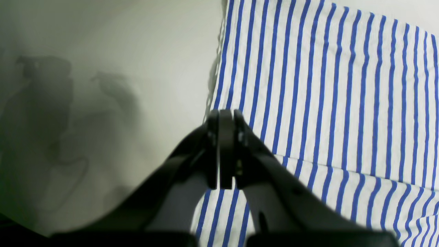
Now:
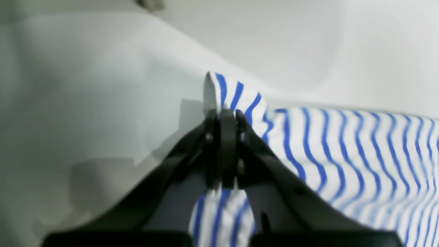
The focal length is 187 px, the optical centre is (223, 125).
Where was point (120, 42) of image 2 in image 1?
out of view
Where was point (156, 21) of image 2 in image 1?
out of view
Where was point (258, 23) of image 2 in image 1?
out of view
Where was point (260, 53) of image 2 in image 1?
out of view
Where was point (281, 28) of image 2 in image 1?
out of view
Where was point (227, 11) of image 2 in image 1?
out of view
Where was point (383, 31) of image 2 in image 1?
out of view
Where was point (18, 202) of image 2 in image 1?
[135, 49]
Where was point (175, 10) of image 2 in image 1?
out of view
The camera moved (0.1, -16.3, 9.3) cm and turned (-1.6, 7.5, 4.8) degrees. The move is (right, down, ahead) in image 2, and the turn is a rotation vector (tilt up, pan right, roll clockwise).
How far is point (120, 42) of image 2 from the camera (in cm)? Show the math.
Same point in image 1: out of view, so can't triangulate
Depth by eye ≈ 17.0 cm
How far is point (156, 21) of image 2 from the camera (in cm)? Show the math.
Same point in image 1: out of view, so can't triangulate
Depth by eye ≈ 17.5 cm
